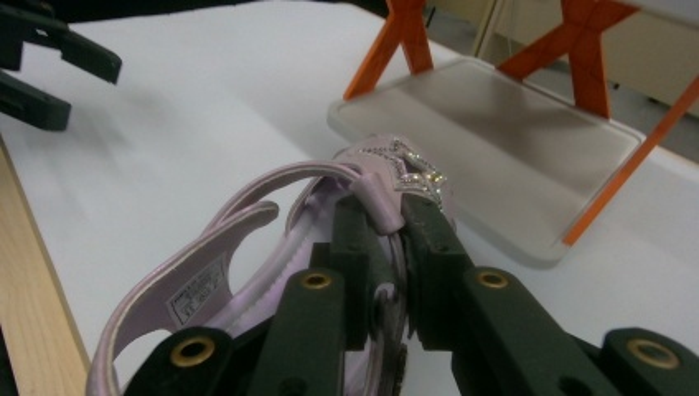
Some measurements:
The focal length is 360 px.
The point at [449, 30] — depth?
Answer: Around 221.0 centimeters.
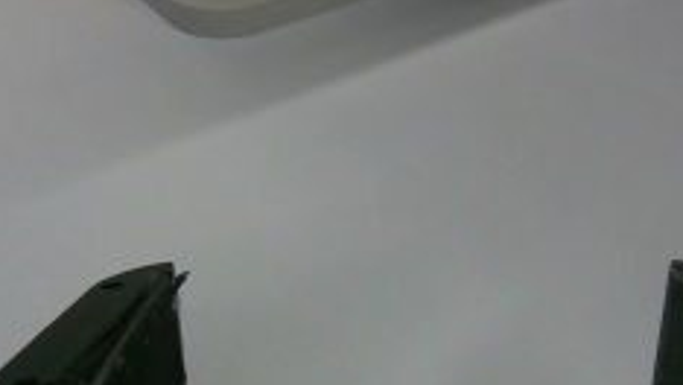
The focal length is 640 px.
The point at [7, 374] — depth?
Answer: Around 6.8 centimeters.
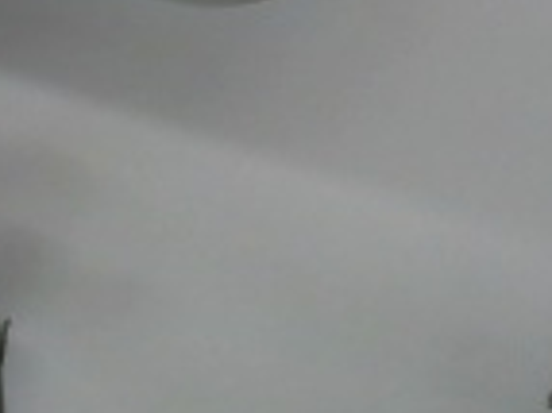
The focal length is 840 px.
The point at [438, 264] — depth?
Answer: Around 16.7 centimeters.
